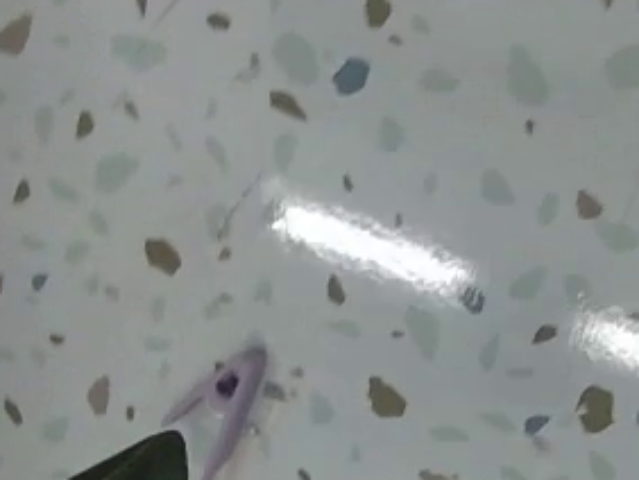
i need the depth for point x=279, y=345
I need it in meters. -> 0.382 meters
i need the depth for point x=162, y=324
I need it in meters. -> 0.407 meters
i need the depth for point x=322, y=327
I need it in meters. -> 0.371 meters
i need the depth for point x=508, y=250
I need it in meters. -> 0.331 meters
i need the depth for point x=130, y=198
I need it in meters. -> 0.404 meters
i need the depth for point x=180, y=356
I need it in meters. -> 0.406 meters
